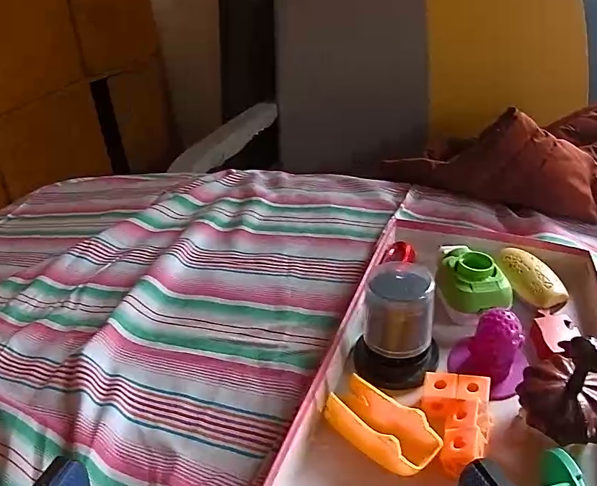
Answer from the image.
Question: Which one is closer to the lens, pixel 29,392 or pixel 168,202, in this image?
(A) pixel 168,202
(B) pixel 29,392
Answer: B

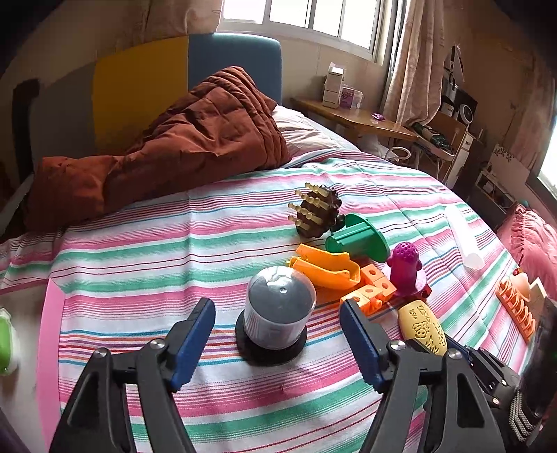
Question: Which one is closer to the lens, pixel 168,118 or pixel 395,359, in this image?
(A) pixel 395,359
(B) pixel 168,118
Answer: A

